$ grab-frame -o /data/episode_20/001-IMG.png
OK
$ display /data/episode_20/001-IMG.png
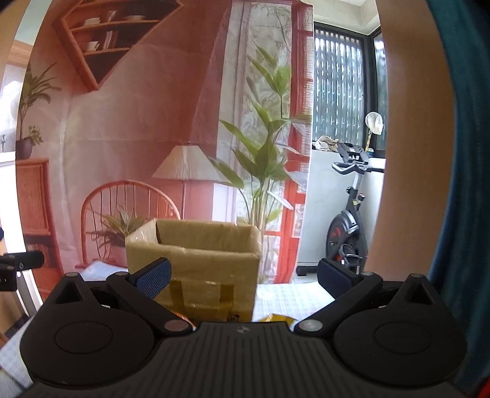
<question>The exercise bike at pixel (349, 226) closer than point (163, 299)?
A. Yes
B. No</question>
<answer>B. No</answer>
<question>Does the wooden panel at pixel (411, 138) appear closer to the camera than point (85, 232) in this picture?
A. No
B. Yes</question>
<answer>B. Yes</answer>
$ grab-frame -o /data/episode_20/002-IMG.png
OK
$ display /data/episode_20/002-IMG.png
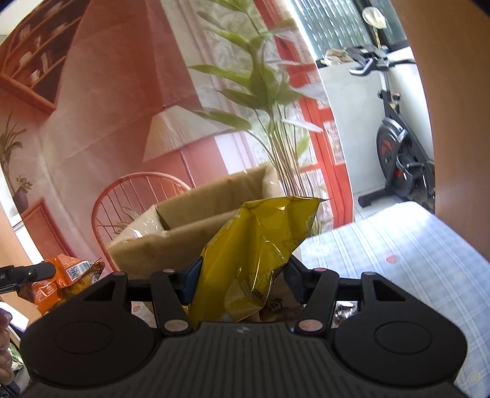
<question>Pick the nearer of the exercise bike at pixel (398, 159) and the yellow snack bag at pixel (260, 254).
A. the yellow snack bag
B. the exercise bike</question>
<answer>A. the yellow snack bag</answer>
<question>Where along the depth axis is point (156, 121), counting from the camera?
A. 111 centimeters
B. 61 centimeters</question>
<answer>B. 61 centimeters</answer>
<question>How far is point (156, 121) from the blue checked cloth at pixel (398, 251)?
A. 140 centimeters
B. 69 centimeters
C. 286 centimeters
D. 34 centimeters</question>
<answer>B. 69 centimeters</answer>
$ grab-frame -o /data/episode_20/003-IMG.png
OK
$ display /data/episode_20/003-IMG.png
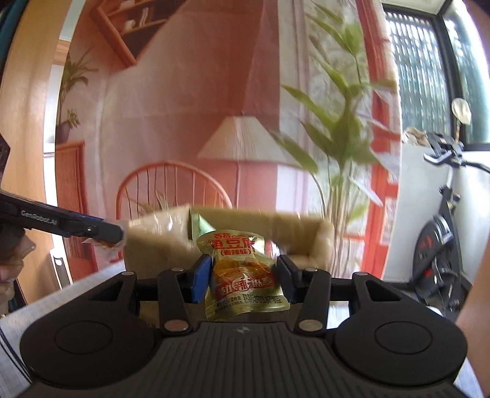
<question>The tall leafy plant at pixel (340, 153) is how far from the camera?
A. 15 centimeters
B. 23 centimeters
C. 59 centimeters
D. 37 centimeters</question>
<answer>C. 59 centimeters</answer>
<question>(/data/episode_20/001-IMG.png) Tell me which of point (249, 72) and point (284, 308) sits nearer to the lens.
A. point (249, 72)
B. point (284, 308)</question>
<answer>B. point (284, 308)</answer>
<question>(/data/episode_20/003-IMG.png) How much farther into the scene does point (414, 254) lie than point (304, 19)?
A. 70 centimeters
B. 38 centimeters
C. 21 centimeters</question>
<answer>A. 70 centimeters</answer>
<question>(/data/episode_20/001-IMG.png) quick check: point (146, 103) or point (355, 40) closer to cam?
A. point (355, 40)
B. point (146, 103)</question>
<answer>B. point (146, 103)</answer>
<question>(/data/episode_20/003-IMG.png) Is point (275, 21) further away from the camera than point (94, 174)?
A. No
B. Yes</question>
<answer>A. No</answer>
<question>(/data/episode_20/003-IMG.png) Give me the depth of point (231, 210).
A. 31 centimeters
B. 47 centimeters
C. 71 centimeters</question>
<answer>B. 47 centimeters</answer>
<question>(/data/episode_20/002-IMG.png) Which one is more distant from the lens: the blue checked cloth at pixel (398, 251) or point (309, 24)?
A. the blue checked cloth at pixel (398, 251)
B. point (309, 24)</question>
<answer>B. point (309, 24)</answer>
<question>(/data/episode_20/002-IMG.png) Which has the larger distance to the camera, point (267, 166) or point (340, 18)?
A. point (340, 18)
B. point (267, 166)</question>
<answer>A. point (340, 18)</answer>
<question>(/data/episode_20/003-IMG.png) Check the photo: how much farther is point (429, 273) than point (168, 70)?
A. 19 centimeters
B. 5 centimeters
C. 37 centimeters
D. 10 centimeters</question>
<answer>C. 37 centimeters</answer>
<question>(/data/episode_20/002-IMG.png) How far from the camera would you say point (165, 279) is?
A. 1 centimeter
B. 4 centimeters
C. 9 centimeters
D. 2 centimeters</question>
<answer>C. 9 centimeters</answer>
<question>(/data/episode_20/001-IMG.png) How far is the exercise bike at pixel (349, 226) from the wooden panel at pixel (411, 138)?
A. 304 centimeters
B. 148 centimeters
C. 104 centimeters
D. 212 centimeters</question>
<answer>C. 104 centimeters</answer>
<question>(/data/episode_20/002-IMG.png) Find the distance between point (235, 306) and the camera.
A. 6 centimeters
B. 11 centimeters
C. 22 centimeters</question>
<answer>B. 11 centimeters</answer>
